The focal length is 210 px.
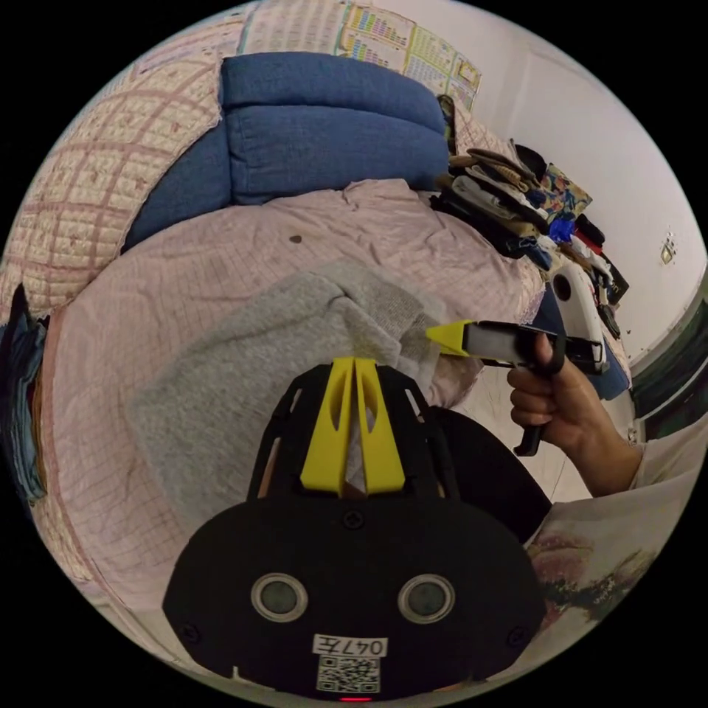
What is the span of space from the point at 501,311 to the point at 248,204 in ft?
3.223

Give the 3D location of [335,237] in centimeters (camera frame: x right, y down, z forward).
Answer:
(-6.4, -34.6, 51.7)

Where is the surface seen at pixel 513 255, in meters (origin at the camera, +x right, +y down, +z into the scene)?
(0.783, -0.532, 0.789)

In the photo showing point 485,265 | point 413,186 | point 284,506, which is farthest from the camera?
point 413,186

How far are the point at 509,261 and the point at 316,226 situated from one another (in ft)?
2.854

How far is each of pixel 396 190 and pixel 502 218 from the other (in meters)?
0.526

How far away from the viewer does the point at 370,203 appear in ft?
2.329

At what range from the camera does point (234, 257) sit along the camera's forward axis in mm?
412

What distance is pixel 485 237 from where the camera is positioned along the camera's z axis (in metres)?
0.812

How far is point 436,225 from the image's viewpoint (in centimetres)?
74.7

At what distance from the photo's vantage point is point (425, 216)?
0.777m

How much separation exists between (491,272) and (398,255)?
1.312 feet

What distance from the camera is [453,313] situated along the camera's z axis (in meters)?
0.466

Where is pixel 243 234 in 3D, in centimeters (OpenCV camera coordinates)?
(-31.8, -35.1, 45.8)

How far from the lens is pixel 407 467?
2.62 inches

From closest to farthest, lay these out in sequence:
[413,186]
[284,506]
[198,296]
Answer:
[284,506] → [198,296] → [413,186]

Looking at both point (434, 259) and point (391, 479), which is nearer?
point (391, 479)

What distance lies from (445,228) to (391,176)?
1.432ft

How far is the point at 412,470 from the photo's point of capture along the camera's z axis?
0.214 ft

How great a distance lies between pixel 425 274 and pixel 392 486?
56.6 centimetres

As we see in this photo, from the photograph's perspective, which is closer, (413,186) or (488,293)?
(488,293)

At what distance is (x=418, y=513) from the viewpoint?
0.157 feet

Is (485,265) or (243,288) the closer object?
(243,288)
